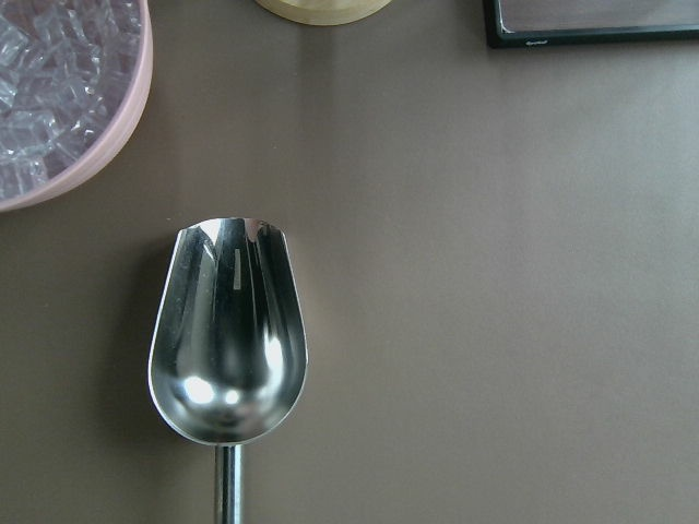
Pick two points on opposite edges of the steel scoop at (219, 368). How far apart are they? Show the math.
Actual span ≈ 10.0 cm
Edges: (148, 354), (303, 385)
Apparent span = √((303 - 148)² + (385 - 354)²) = 158 px
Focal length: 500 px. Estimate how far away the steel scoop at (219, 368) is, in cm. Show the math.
Distance = focal length × actual span / apparent span = 500 × 10.0 / 158 = 31.6 cm
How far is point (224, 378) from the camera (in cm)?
33.1
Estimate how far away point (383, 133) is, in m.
0.372
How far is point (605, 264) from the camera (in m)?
0.384
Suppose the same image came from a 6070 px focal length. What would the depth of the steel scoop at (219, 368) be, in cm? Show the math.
Distance = focal length × actual span / apparent span = 6070 × 10.0 / 158 = 384.2 cm
